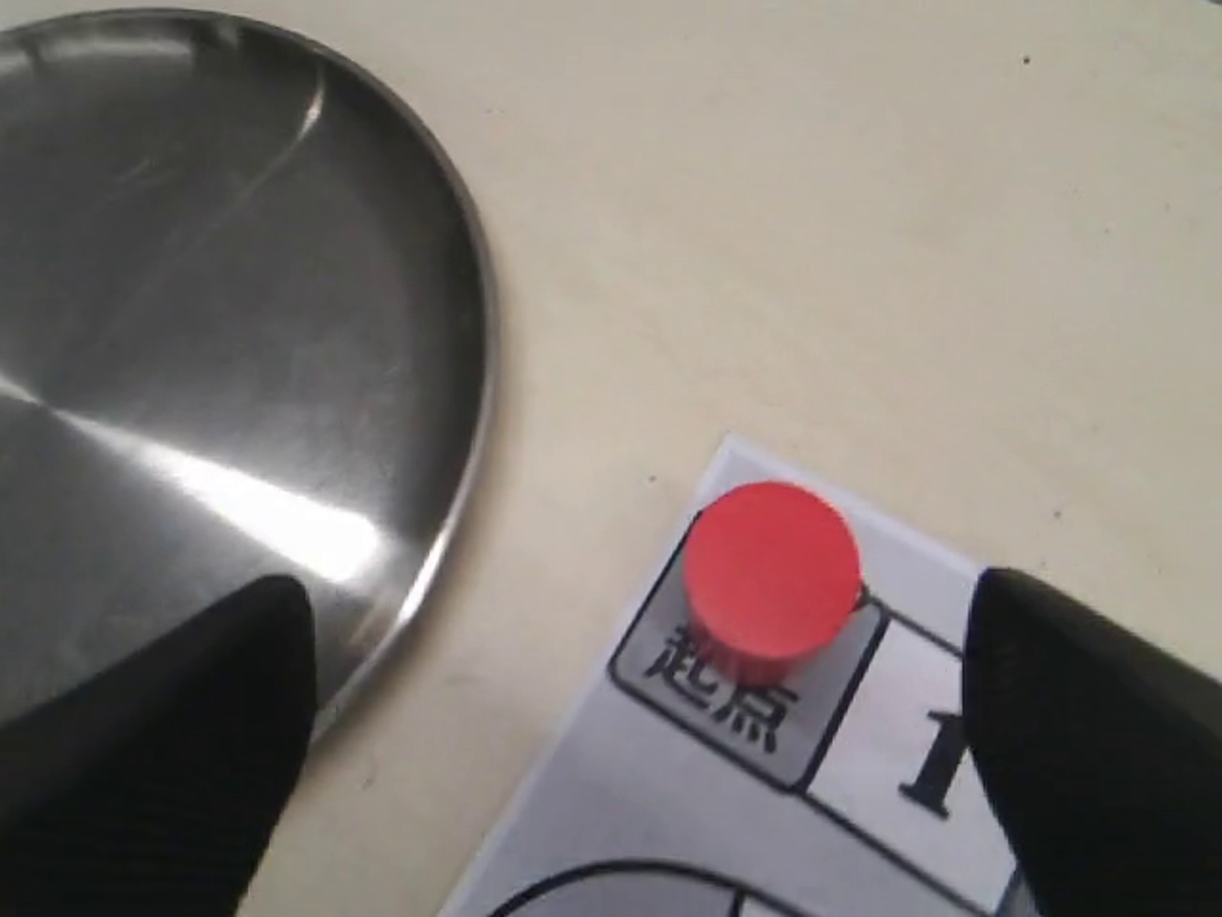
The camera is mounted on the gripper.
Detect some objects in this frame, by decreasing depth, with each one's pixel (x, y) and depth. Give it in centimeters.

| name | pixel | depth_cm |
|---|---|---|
| round metal plate | [247, 300] | 27.5 |
| white paper game board | [850, 788] | 21.6 |

